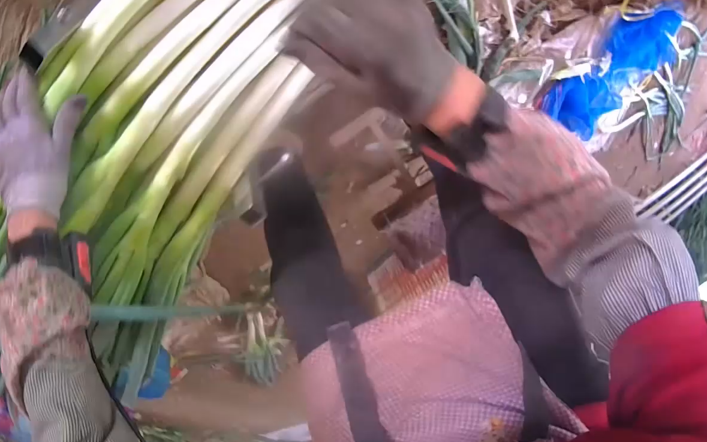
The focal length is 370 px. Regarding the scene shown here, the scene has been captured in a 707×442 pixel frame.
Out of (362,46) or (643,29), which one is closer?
(362,46)

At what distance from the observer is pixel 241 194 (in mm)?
404

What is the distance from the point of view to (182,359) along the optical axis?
1514 millimetres

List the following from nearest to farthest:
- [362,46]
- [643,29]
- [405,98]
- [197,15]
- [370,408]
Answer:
[362,46], [405,98], [197,15], [370,408], [643,29]

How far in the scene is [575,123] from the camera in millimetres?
1036

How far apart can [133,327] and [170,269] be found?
0.12 m

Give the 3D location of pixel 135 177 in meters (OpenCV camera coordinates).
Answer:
(-0.231, -0.039, 0.339)

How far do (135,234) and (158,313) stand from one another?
12.6 centimetres

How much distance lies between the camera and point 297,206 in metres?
0.59

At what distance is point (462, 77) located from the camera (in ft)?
0.84

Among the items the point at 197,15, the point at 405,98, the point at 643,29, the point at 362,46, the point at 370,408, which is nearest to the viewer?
the point at 362,46

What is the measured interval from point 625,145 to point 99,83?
1867 millimetres

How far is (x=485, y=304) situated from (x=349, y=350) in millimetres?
175

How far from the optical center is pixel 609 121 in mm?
1161

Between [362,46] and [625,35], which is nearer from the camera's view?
[362,46]

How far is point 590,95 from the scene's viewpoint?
0.94 meters

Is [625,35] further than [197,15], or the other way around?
[625,35]

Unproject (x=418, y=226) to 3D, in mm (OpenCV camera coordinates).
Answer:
(133, 12, 754)

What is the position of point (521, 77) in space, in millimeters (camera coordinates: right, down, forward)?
(462, -381, 874)

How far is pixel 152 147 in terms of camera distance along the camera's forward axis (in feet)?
1.08

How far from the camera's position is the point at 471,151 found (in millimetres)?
265

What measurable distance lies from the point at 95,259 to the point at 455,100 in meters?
0.41

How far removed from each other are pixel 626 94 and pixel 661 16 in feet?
1.23
